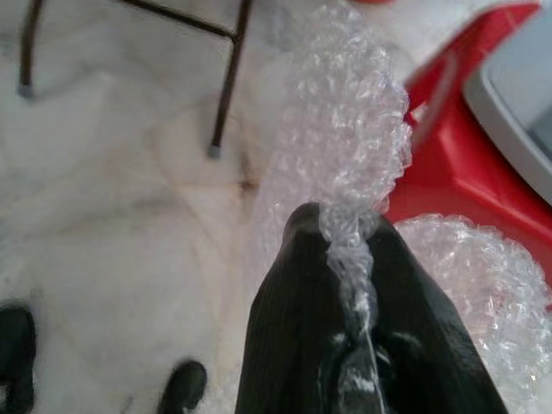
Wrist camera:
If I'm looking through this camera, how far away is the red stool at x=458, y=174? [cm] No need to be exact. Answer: 36 centimetres, roughly.
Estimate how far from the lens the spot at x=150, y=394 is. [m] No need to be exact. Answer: The spot at x=150, y=394 sits about 0.64 metres away.
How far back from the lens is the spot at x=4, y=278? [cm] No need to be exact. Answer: 66 centimetres or so.
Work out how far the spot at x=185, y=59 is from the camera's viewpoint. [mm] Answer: About 858 millimetres.
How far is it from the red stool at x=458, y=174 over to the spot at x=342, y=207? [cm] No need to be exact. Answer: About 33 centimetres, straight-line.
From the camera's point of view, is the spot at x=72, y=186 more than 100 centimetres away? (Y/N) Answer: N
